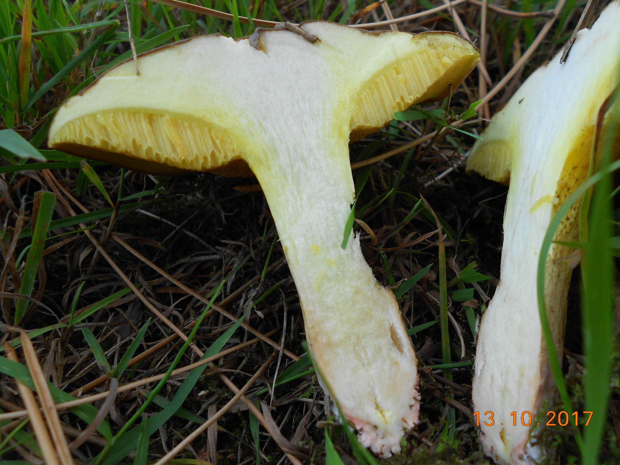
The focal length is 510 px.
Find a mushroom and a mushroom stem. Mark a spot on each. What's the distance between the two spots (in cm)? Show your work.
Mushroom: pixel (294, 170), depth ≈ 10.7 cm
Mushroom stem: pixel (340, 290), depth ≈ 10.1 cm
Gap across the image ≈ 2.6 cm
Depth gap = 10.7 - 10.1 = 0.6 cm
Distance = √(gap across the image² + depth gap²) = √(2.6² + 0.6²) = 2.7 cm
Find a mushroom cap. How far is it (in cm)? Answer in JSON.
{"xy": [247, 86], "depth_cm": 10.7}
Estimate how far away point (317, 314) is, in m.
0.101
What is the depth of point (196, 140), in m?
0.111
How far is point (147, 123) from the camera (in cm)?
10.7
